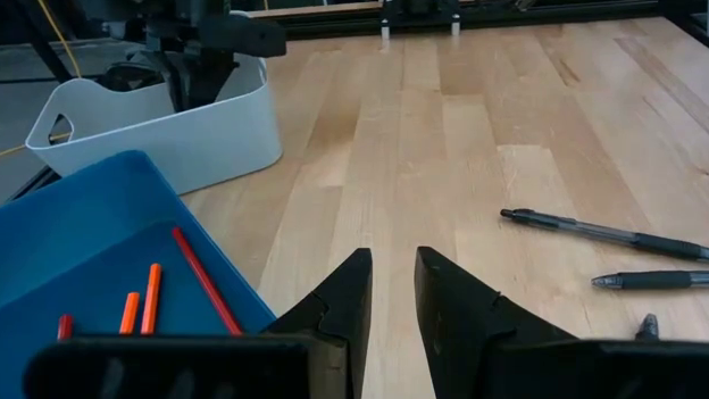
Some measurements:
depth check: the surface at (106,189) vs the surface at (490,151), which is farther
the surface at (490,151)

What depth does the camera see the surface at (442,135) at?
about 14.6 inches

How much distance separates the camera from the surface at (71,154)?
about 11.2 inches

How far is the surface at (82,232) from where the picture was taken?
about 11.5 inches

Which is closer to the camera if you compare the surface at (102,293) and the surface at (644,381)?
the surface at (644,381)

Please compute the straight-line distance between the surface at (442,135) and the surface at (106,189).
about 11.8 inches

